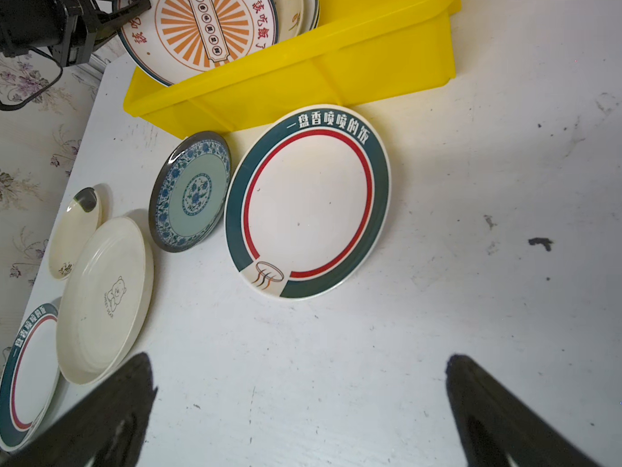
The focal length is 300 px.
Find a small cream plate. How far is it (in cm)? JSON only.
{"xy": [74, 233], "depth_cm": 55.0}
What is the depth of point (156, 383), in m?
0.331
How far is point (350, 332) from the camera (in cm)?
23.9
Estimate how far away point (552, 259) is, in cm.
18.7
